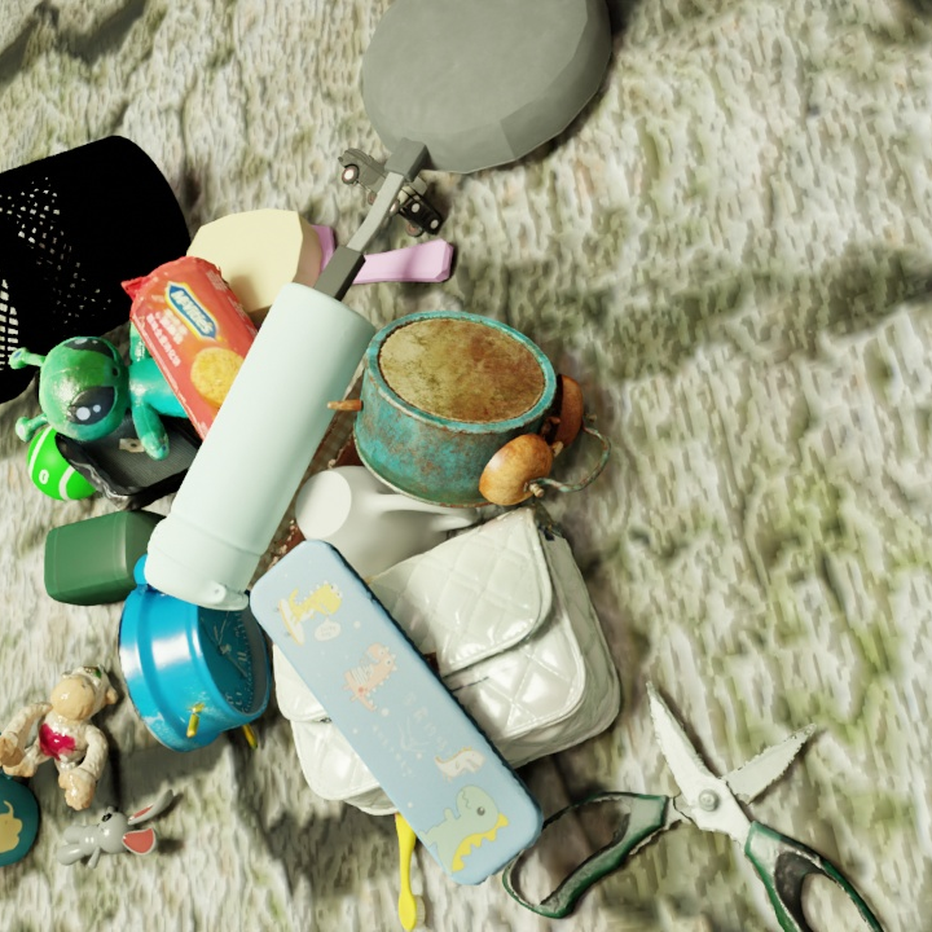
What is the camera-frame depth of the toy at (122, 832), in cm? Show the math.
Edges: (62, 835), (174, 798)
True size across the view ≈ 8.6 cm
Size in pixels = √((174 - 62)² + (835 - 798)²) = 118 px
Focal length ≈ 1190 px
Distance = focal length · true size / size in pixels = 1190 · 8.6 / 118 = 86.7 cm
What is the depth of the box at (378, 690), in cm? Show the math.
Edges: (278, 562), (509, 860)
True size across the view ≈ 20.9 cm
Size in pixels = √((509 - 278)² + (860 - 562)²) = 377 px
Distance = focal length · true size / size in pixels = 1190 · 20.9 / 377 = 66.0 cm
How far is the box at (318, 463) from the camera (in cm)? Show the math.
Edges: (364, 359), (255, 581)
True size across the view ≈ 17.1 cm
Size in pixels = √((364 - 255)² + (581 - 359)²) = 247 px
Distance = focal length · true size / size in pixels = 1190 · 17.1 / 247 = 82.4 cm
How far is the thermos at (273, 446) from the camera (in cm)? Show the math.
Edges: (328, 296), (184, 601)
True size across the view ≈ 21.0 cm
Size in pixels = √((328 - 184)² + (601 - 296)²) = 337 px
Distance = focal length · true size / size in pixels = 1190 · 21.0 / 337 = 74.2 cm
